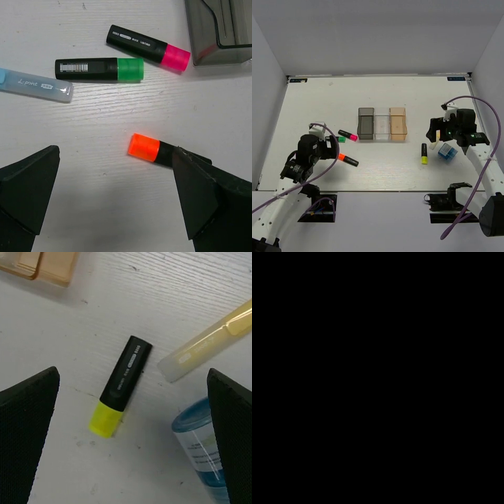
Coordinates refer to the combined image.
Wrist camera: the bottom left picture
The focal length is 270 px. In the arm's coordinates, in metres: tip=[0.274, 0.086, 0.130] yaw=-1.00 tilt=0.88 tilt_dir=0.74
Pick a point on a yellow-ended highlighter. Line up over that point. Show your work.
Yellow-ended highlighter: at (120, 384)
Where the gripper would land: (161, 358)
Error right in the picture ≈ -0.038 m
Error up in the picture ≈ -0.026 m
Picture right, in the arm's axes = (cos(yaw), sin(yaw)) = (cos(-1.00), sin(-1.00)) = (0.540, -0.841)
Picture up, in the arm's axes = (-sin(yaw), cos(yaw)) = (0.841, 0.540)
Move = error right × picture right + error up × picture up = -0.038 × (0.540, -0.841) + (-0.026) × (0.841, 0.540) = (-0.042, 0.018) m
New position = tip + move = (0.274, 0.086) + (-0.042, 0.018) = (0.232, 0.104) m
Length of the move = √((-0.042)² + 0.018²) = 0.046 m
Lined up before the move (within 0.02 m)? 0.046 ≥ 0.02, so no
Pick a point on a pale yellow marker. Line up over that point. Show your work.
Pale yellow marker: at (217, 337)
Where the gripper would land: (161, 358)
Error right in the picture ≈ 0.053 m
Error up in the picture ≈ 0.020 m
Picture right, in the arm's axes = (cos(yaw), sin(yaw)) = (cos(-1.00), sin(-1.00)) = (0.540, -0.841)
Picture up, in the arm's axes = (-sin(yaw), cos(yaw)) = (0.841, 0.540)
Move = error right × picture right + error up × picture up = 0.053 × (0.540, -0.841) + 0.020 × (0.841, 0.540) = (0.045, -0.034) m
New position = tip + move = (0.274, 0.086) + (0.045, -0.034) = (0.319, 0.052) m
Length of the move = √(0.045² + (-0.034)²) = 0.056 m
Lined up before the move (within 0.02 m)? 0.056 ≥ 0.02, so no
